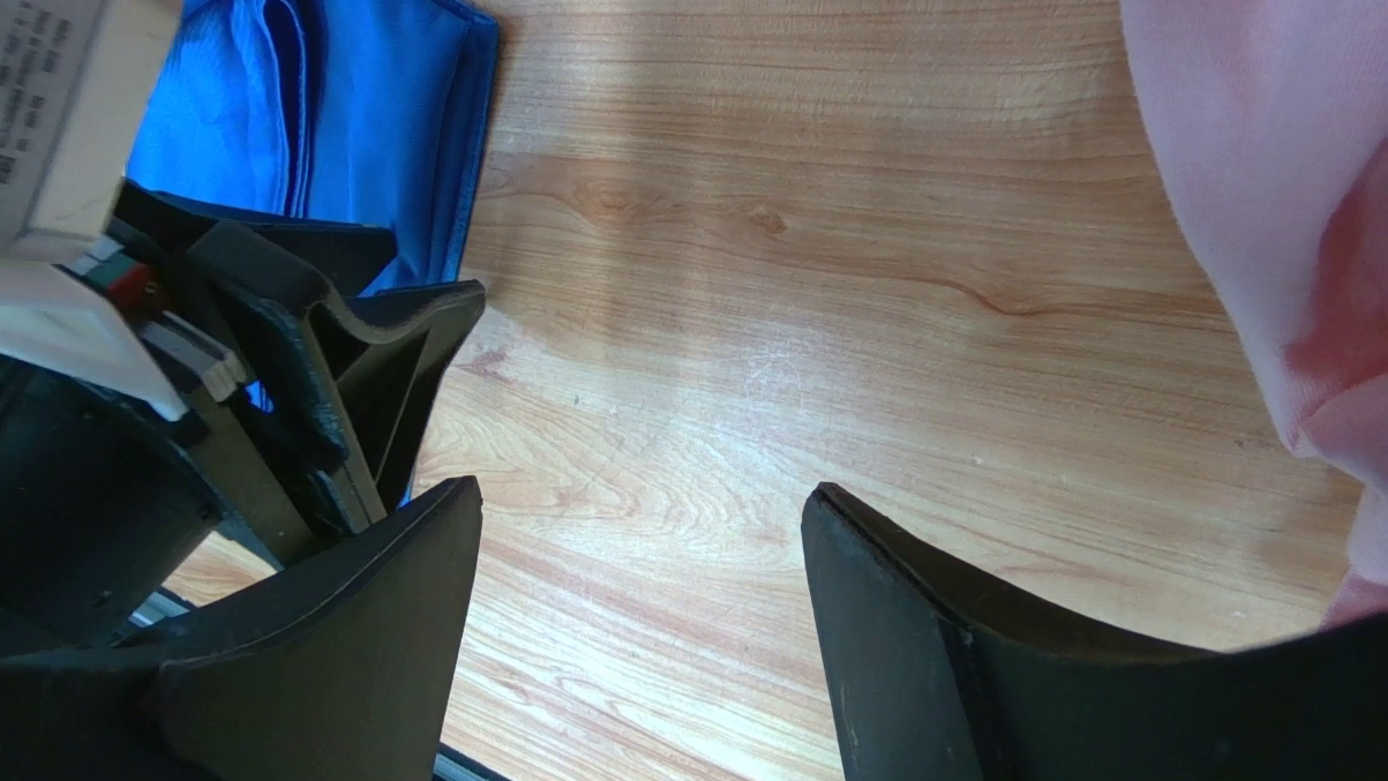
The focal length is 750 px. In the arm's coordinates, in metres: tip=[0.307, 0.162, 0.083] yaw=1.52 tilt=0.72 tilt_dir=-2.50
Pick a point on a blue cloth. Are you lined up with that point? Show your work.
Blue cloth: at (319, 107)
Going straight down, the gripper lands at: (763, 397)
Error right in the picture ≈ -0.159 m
Error up in the picture ≈ 0.080 m
Picture right, in the arm's axes = (cos(yaw), sin(yaw)) = (cos(1.52), sin(1.52)) = (0.051, 0.999)
Picture up, in the arm's axes = (-sin(yaw), cos(yaw)) = (-0.999, 0.051)
Move = error right · picture right + error up · picture up = -0.159 · (0.051, 0.999) + 0.080 · (-0.999, 0.051) = (-0.088, -0.155) m
New position = tip + move = (0.307, 0.162) + (-0.088, -0.155) = (0.219, 0.007) m
Distance to move = √((-0.088)² + (-0.155)²) = 0.178 m
Lined up (within 0.02 m)? 0.178 ≥ 0.02, so no
